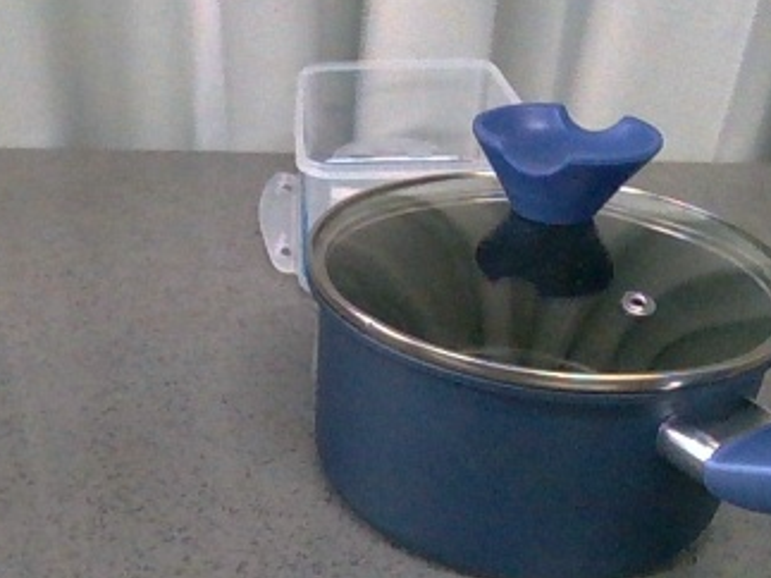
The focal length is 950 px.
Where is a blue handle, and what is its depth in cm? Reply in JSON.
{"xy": [557, 170], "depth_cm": 29.9}
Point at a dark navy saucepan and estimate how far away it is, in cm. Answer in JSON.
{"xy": [569, 409], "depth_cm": 28.2}
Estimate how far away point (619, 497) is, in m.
0.301
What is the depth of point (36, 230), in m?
0.598
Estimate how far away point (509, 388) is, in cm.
28.0
